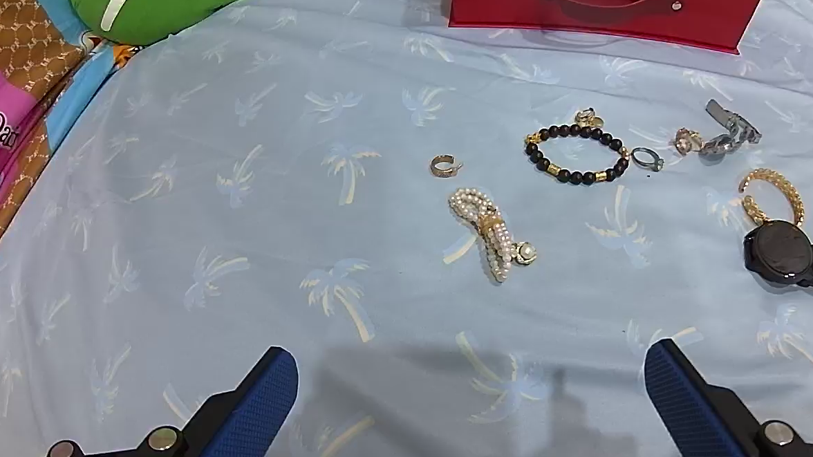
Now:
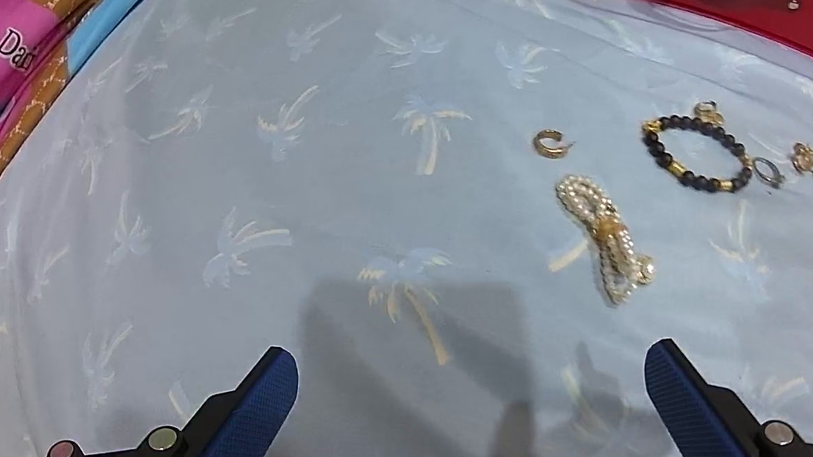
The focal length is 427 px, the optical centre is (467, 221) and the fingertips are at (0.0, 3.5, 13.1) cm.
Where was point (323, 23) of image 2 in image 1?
[263, 91]
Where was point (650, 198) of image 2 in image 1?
[531, 197]
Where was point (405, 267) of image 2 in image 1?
[334, 275]
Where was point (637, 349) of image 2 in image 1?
[522, 316]
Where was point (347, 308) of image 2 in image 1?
[293, 310]
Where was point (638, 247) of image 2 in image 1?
[515, 235]
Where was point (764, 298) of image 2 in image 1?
[643, 264]
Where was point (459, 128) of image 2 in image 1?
[371, 165]
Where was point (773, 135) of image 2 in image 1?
[655, 126]
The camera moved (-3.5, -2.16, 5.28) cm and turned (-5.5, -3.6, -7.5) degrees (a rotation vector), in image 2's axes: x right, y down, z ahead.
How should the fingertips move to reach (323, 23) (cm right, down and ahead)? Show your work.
Same point in image 1: (263, 91)
Lens distortion: too large to triangulate
Estimated depth ≈ 28.8 cm
Right of the camera ≈ -11.0 cm
Down from the camera ≈ -15.1 cm
Offset = (right, down, depth) − fingertips = (-11.0, -15.1, 28.8) − (0.0, 3.5, 13.1) = (-11.0, -18.6, 15.7) cm
Would closing now pinch that exact spot? no
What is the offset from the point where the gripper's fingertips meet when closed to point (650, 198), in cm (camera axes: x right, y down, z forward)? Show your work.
Same point in image 1: (531, 197)
Lens distortion: too large to triangulate
Estimated depth ≈ 20.5 cm
Right of the camera ≈ 9.4 cm
Down from the camera ≈ -1.2 cm
Offset = (right, down, depth) − fingertips = (9.4, -1.2, 20.5) − (0.0, 3.5, 13.1) = (9.4, -4.7, 7.4) cm
Would closing now pinch that exact spot? no
